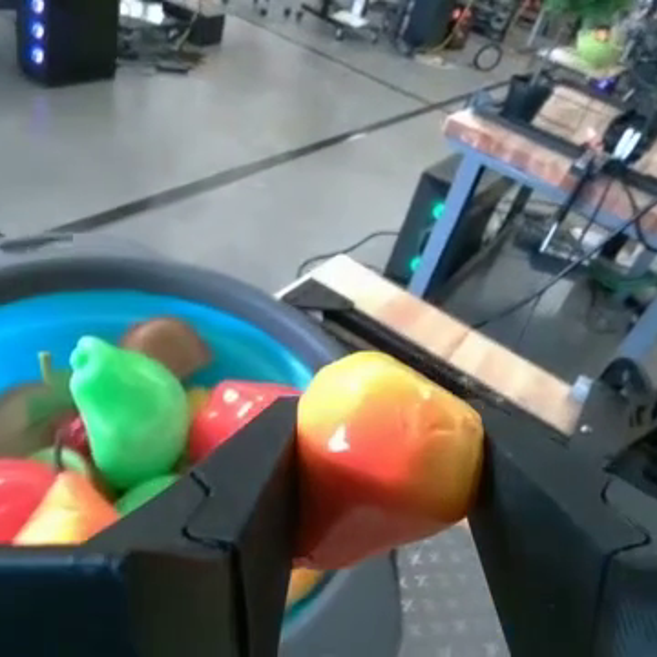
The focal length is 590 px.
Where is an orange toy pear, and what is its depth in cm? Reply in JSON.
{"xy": [387, 431], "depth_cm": 8.5}
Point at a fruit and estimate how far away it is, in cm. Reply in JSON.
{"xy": [128, 393], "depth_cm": 19.5}
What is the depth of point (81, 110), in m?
2.907
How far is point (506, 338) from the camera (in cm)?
210.9
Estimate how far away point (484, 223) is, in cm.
237.3
